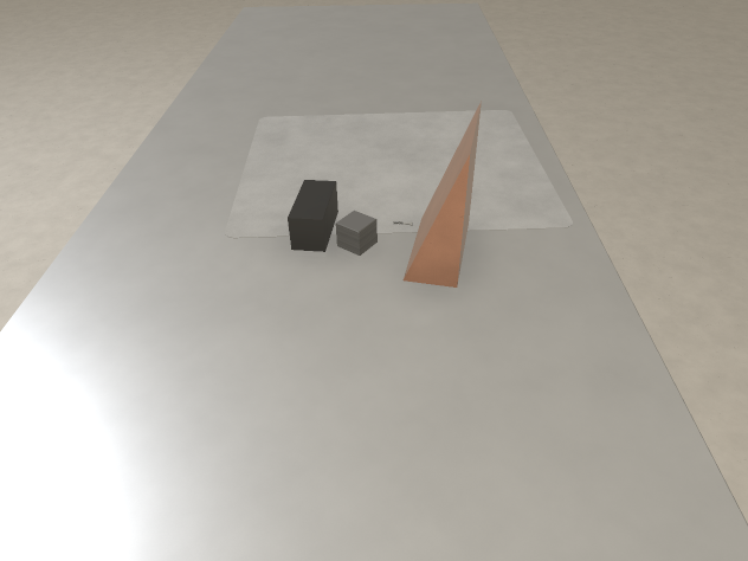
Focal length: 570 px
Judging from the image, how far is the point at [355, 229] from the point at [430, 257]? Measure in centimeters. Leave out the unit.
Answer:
8.3
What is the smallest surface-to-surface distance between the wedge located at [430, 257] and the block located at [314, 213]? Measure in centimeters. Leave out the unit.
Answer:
8.3
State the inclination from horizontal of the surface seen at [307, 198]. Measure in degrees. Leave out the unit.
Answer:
0
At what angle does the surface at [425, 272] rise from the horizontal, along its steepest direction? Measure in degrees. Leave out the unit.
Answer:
90
